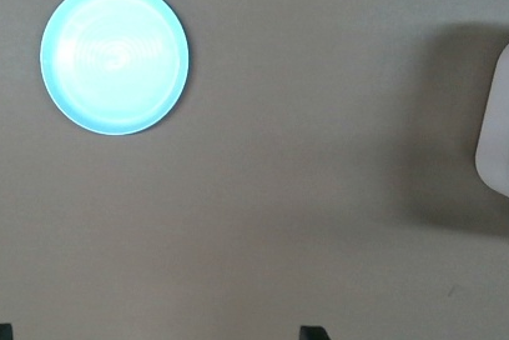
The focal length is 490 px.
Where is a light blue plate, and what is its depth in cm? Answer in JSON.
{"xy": [114, 45], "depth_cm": 60.3}
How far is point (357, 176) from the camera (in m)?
0.619
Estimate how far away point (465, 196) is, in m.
0.614
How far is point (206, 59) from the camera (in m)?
0.606
